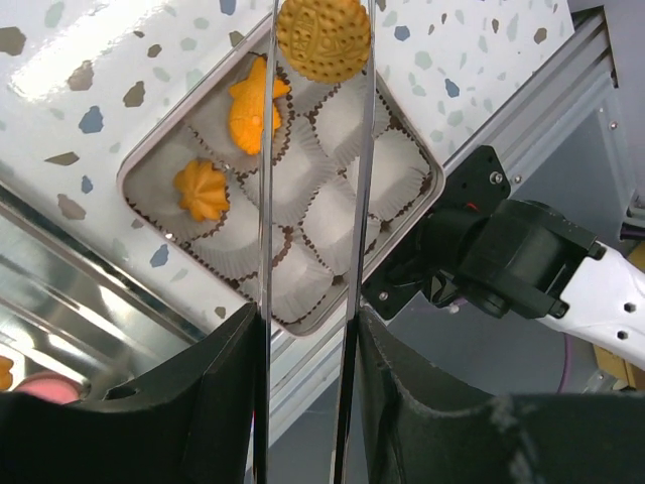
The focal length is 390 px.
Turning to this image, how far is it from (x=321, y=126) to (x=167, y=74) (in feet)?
0.364

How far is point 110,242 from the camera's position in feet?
0.913

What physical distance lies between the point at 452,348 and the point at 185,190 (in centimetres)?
35.6

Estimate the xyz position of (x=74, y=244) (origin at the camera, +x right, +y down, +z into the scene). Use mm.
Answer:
(-174, -1, 266)

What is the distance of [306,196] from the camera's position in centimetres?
30.1

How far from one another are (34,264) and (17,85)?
0.370ft

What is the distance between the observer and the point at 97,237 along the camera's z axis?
0.274m

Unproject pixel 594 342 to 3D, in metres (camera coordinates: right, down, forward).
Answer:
(0.182, 0.066, 0.266)

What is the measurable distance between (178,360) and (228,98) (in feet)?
0.732

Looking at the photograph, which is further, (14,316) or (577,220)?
(577,220)

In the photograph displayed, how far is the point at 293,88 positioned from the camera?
0.895 ft

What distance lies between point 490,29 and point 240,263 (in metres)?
0.317

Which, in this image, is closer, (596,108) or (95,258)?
(95,258)

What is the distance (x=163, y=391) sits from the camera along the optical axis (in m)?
0.070

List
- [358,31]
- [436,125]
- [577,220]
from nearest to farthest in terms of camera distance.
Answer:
[358,31] → [436,125] → [577,220]

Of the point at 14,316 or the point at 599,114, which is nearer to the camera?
the point at 14,316

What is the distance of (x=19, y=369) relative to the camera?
27.5 cm

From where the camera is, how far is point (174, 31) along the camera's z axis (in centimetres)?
25.8

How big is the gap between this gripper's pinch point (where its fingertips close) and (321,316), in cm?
18.0

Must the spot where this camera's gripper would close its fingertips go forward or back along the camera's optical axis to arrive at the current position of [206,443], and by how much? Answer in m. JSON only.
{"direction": "back", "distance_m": 0.076}

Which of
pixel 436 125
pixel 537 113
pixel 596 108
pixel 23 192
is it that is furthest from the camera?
pixel 596 108

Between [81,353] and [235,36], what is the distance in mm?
257

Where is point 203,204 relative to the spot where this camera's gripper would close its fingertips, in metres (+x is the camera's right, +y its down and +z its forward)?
(-0.077, -0.052, 0.118)

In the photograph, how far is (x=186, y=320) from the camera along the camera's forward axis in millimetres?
317

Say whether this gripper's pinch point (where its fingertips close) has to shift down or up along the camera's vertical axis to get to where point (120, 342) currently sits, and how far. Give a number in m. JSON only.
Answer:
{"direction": "down", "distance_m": 0.050}

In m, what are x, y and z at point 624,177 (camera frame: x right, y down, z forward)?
(0.396, -0.090, 0.521)

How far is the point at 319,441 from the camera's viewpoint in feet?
1.368
